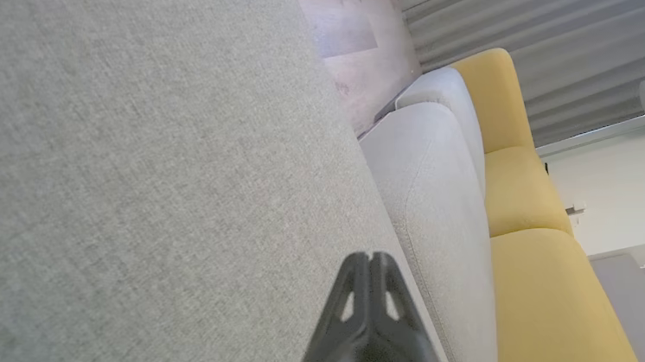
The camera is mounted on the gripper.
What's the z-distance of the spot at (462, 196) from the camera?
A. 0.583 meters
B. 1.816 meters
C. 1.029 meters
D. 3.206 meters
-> C. 1.029 meters
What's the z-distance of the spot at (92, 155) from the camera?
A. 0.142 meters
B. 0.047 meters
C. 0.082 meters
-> A. 0.142 meters
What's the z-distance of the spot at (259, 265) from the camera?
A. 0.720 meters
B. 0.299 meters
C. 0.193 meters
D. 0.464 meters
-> C. 0.193 meters
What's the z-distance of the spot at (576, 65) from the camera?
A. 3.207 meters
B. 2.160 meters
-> A. 3.207 meters
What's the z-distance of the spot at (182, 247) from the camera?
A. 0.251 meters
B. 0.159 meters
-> B. 0.159 meters
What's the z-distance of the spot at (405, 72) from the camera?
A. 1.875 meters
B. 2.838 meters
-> B. 2.838 meters
